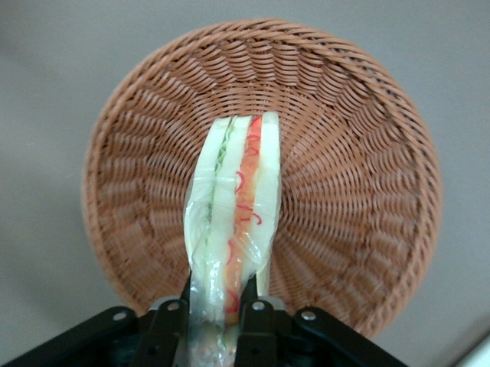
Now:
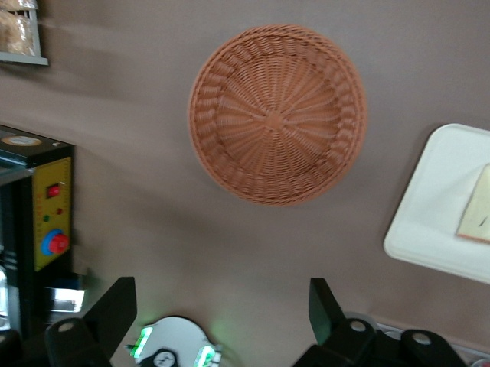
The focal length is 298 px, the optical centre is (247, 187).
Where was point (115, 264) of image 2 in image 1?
out of view
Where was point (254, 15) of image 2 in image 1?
[288, 10]
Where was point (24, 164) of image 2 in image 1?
out of view
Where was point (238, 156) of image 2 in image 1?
[166, 234]
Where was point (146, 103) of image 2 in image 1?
[41, 76]
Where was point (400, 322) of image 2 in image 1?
out of view
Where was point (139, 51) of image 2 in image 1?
out of view
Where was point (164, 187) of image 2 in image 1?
[21, 230]
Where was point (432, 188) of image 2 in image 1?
out of view
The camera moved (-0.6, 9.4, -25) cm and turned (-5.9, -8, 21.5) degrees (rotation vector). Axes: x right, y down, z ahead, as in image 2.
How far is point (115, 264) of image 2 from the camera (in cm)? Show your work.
Same point in image 1: out of view, so can't triangulate
Estimated depth ≈ 71.1 cm
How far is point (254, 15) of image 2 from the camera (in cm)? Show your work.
Same point in image 1: (288, 10)
Lens distortion: small
Without the rotation = (288, 10) rotated by (5.9, 8, -21.5) degrees = (254, -48)
Shift in y = -48 - 15 = -63 px
Pixels from centre = -48 - 187 = -235 px
Depth = (focal length × move down - pixels from centre × move ahead) / shift = (298 × 9.4 - (-235) × (-25)) / (-63) = (2801.2 - 5875) / (-63) = -3073.8 / (-63) = 48.8 cm
